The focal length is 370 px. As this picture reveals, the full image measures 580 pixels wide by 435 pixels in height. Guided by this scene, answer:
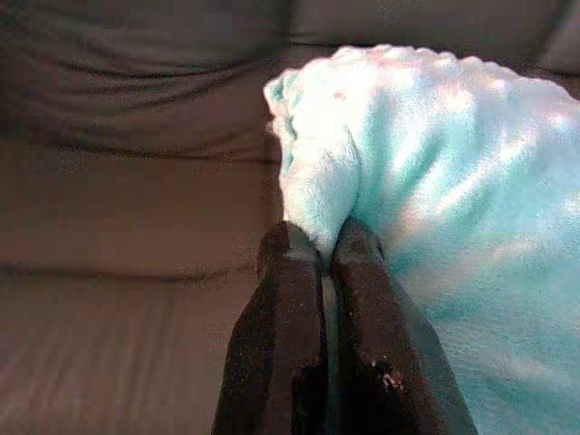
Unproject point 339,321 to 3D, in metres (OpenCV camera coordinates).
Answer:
(0.009, 0.019, 0.068)

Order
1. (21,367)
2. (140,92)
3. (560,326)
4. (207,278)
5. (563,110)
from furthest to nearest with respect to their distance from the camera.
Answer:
(140,92) > (207,278) > (21,367) > (563,110) > (560,326)

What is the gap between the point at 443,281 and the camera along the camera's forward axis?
10.0cm

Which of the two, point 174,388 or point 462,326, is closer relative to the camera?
point 462,326

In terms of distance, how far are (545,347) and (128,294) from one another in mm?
484

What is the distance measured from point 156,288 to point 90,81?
39.3 centimetres

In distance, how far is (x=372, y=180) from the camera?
0.345 ft

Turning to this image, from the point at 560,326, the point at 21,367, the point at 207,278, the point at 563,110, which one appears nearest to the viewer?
the point at 560,326

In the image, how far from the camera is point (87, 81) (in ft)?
2.041

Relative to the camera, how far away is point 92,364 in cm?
41.3

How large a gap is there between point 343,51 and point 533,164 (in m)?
0.096

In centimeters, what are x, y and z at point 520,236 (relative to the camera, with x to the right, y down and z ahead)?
(6.2, 0.5, 9.9)

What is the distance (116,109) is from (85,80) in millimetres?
65

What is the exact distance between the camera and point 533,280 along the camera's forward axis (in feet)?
0.315

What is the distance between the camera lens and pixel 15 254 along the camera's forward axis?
19.27 inches

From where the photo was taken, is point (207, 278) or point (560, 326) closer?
point (560, 326)

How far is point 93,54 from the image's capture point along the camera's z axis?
0.608m

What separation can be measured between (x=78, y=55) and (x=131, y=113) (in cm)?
12.0

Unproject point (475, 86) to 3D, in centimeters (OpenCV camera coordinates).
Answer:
(6.1, -4.4, 12.1)

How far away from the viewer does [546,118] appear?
114 mm

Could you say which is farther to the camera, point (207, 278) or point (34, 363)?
point (207, 278)

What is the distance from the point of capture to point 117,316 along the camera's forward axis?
45.3 cm

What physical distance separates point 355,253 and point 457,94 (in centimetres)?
6.8
